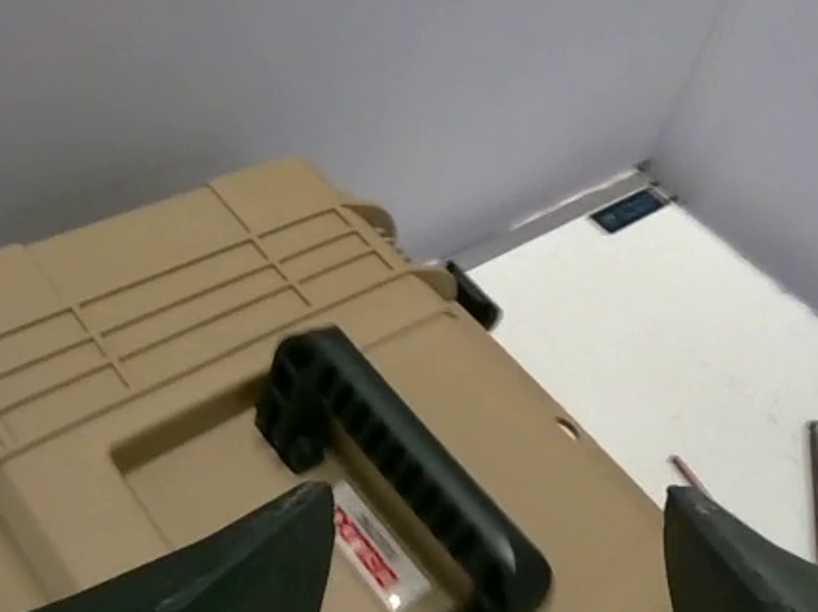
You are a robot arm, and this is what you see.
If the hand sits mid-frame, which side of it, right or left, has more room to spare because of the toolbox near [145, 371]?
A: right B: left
A

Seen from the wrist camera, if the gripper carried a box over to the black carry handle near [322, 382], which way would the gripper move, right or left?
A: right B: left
B

